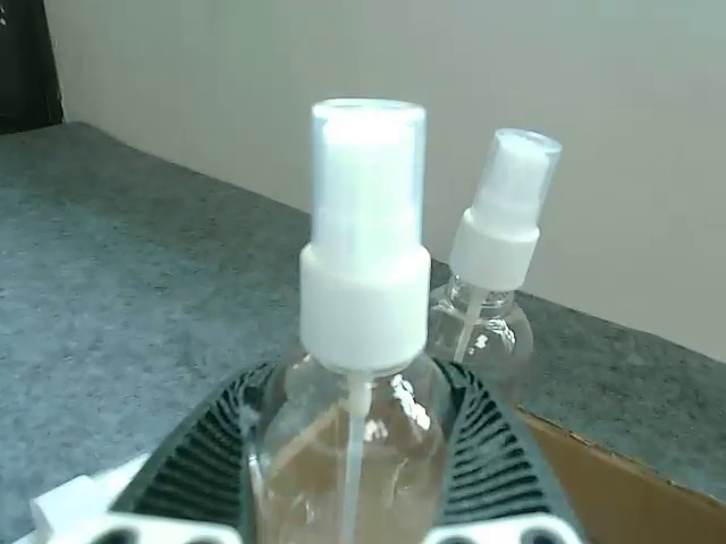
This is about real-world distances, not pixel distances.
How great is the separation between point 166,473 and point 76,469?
5.99 inches

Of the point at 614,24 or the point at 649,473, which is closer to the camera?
the point at 649,473

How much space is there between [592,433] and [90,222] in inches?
14.14

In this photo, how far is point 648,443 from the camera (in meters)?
0.24

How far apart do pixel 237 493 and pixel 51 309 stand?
255 millimetres

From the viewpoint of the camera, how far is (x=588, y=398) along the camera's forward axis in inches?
10.52

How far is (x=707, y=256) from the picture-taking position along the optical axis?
291 mm

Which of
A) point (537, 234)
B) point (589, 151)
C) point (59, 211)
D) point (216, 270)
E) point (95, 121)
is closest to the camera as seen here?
point (537, 234)

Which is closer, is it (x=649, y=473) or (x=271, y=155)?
(x=649, y=473)

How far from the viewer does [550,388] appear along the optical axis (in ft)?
0.89

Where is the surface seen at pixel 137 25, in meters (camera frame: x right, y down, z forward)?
(-0.213, -0.222, 0.461)

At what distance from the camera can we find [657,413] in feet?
0.86

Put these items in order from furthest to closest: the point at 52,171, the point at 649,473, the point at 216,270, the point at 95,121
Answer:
the point at 95,121, the point at 52,171, the point at 216,270, the point at 649,473

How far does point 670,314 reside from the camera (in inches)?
12.30

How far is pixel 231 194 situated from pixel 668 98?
1.090ft

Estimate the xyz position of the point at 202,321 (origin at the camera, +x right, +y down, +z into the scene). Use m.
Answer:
(-0.098, 0.028, 0.290)

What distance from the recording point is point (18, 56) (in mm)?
511

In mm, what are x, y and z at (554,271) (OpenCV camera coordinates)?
(119, -1, 340)

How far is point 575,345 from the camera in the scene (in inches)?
12.06

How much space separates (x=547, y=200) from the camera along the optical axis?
0.33m

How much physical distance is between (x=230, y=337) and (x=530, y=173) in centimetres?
20.0

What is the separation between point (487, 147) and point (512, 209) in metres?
0.21

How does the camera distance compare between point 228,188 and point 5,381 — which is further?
point 228,188
